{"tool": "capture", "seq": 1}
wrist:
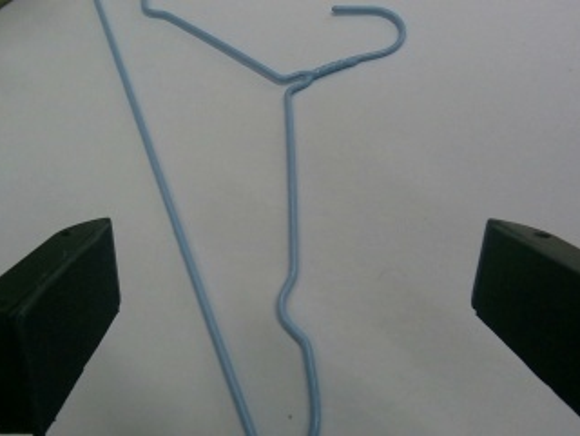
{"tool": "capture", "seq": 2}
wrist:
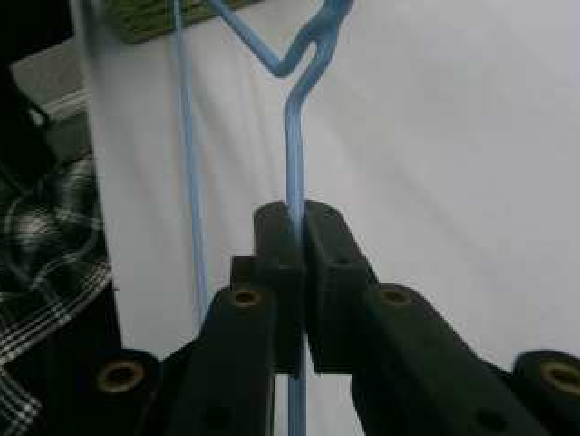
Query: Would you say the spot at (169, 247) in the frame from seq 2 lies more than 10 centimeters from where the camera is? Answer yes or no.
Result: yes
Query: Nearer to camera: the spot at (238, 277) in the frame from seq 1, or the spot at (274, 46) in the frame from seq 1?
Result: It looks like the spot at (238, 277) in the frame from seq 1 is nearer.
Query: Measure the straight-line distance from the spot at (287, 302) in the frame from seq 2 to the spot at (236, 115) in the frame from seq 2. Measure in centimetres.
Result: Around 23.0 centimeters, point to point.
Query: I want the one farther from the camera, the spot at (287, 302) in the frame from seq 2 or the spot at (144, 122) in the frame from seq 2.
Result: That would be the spot at (144, 122) in the frame from seq 2.
